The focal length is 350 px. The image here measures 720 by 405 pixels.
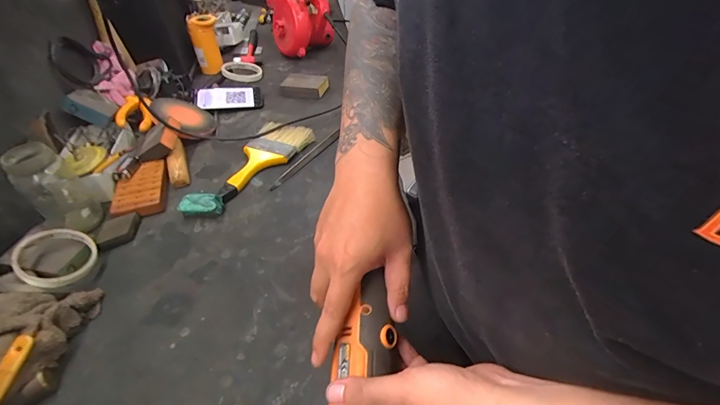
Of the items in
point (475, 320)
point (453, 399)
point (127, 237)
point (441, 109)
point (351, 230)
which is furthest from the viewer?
point (127, 237)

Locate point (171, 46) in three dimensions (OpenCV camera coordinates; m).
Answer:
(-0.516, -0.427, 0.957)

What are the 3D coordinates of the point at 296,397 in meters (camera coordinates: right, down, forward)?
(-0.069, 0.210, 0.377)

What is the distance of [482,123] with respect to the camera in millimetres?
191

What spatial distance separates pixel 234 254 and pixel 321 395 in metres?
0.24

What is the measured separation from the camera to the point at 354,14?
1.157 feet

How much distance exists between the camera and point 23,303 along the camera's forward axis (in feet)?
1.37

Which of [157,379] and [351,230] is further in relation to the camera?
[157,379]

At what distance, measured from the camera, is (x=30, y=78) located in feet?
2.14

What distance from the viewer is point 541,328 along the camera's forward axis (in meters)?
0.21

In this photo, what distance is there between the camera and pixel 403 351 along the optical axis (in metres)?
0.31

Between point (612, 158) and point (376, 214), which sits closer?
point (612, 158)

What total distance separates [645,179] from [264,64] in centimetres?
104.2

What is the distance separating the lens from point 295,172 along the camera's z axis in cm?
64.9

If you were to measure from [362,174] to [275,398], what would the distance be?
26.4 centimetres

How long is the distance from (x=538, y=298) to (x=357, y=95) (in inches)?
8.98

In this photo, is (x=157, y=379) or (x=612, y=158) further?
(x=157, y=379)

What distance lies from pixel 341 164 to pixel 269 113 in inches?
22.04

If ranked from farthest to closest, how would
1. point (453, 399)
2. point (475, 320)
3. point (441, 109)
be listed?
point (475, 320) → point (453, 399) → point (441, 109)

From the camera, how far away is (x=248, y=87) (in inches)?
34.33

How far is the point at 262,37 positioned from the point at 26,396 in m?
1.09

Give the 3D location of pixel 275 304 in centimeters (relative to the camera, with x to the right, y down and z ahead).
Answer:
(-11.1, 13.3, 45.7)

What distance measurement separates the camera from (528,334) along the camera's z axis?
0.707 feet
